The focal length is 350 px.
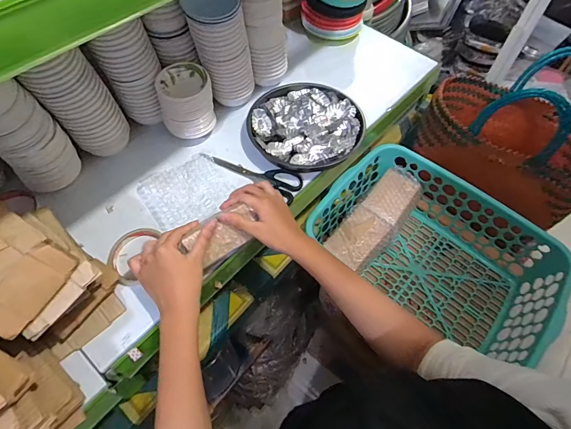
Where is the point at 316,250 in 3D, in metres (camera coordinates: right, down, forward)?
(0.046, 0.052, 0.513)

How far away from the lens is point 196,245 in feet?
1.599

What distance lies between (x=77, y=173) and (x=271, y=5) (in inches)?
17.49

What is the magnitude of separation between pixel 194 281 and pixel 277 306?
1.675ft

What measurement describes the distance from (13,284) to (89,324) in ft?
0.428

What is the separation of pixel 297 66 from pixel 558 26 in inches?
70.96

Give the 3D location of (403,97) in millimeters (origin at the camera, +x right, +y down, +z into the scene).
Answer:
(262, -256, 758)

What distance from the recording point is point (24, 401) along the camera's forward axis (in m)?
0.378

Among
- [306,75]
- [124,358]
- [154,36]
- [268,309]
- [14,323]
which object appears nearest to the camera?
[14,323]

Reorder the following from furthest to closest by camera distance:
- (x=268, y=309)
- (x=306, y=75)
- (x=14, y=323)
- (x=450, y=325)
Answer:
1. (x=268, y=309)
2. (x=306, y=75)
3. (x=450, y=325)
4. (x=14, y=323)

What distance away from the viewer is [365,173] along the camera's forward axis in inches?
30.47

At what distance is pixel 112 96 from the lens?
612mm

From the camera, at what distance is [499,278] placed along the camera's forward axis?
75.0 centimetres

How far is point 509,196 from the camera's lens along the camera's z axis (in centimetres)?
73.6

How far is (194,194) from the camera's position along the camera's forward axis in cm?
61.5

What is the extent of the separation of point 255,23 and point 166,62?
174 millimetres

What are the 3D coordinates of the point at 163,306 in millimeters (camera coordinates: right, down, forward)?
(-153, 117, 459)

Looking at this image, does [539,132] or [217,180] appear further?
[539,132]

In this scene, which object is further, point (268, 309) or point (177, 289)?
point (268, 309)

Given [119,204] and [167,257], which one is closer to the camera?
[167,257]

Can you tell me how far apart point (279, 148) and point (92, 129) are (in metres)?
0.306

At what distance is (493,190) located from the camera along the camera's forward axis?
2.463ft

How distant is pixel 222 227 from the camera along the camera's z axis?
50.6 centimetres
